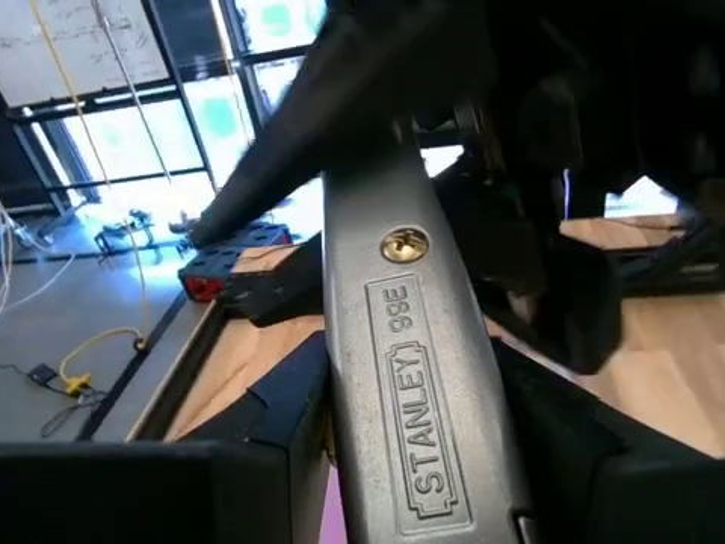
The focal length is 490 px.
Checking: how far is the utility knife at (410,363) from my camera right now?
Close to 8.4cm.

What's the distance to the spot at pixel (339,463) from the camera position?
Around 7.9cm.

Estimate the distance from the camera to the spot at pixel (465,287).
That's 9.3cm.

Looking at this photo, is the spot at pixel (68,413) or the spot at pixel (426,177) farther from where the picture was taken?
The spot at pixel (68,413), I'd say.

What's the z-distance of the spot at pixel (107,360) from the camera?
Maybe 225.0cm.

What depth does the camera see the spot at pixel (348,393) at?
Close to 8.3cm.

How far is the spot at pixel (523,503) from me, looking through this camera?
Estimated at 7.0cm.

